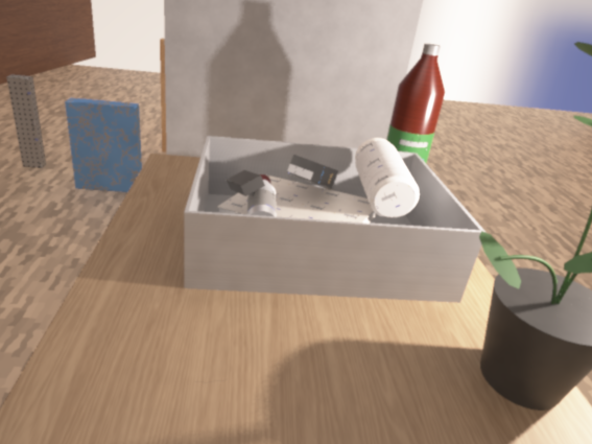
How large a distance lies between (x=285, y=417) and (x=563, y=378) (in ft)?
0.946

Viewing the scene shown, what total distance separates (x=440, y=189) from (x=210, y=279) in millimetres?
402

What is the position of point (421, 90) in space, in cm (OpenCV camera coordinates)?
(22.8, -24.0, 82.6)

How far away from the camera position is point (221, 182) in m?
0.868

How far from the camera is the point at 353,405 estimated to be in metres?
0.488

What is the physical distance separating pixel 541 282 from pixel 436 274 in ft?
0.462

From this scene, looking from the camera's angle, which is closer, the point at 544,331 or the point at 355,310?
the point at 544,331

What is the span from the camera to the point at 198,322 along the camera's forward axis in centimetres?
56.9

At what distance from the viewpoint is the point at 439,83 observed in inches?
32.75

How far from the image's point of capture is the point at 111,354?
1.660 ft

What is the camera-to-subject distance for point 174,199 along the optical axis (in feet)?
2.789

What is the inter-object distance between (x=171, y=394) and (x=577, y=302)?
0.448 meters

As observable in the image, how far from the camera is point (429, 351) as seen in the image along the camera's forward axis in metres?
0.575

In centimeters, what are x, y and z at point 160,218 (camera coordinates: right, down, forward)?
(-23.7, -0.6, 77.9)

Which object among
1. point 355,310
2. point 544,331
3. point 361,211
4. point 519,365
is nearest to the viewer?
point 544,331

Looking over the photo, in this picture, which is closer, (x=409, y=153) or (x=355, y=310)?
(x=355, y=310)

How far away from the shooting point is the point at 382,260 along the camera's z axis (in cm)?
62.5
